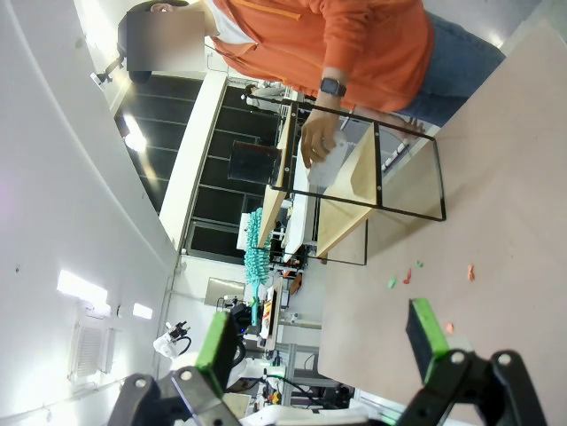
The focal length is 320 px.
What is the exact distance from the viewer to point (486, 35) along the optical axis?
1089 millimetres

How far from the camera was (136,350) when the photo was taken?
390.0 centimetres

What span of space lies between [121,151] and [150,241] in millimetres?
1526

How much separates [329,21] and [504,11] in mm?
1082

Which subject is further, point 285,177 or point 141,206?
point 141,206

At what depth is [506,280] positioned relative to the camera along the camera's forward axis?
383 millimetres

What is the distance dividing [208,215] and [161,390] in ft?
15.789

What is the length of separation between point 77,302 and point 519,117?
306.1 cm

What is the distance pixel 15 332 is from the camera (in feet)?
5.074

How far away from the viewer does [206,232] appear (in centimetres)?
478.0

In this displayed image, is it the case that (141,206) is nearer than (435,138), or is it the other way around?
(435,138)

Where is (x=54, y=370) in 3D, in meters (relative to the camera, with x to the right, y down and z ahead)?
(-1.812, 1.195, 1.979)

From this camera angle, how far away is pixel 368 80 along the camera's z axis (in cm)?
69.5

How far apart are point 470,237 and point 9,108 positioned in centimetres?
214.1

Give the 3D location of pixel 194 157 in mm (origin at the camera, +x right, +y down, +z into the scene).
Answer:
(-1246, -980, 4668)

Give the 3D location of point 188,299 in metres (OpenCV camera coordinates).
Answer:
(-1.384, 1.182, 4.784)

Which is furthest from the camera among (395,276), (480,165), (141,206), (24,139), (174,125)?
(174,125)

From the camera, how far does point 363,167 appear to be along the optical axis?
2.097 feet

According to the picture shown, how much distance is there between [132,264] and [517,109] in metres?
3.889

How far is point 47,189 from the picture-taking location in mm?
1862

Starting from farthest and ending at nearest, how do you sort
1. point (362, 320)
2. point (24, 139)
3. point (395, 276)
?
1. point (24, 139)
2. point (362, 320)
3. point (395, 276)

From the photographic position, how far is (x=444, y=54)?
631mm

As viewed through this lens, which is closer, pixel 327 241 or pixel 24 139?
pixel 327 241
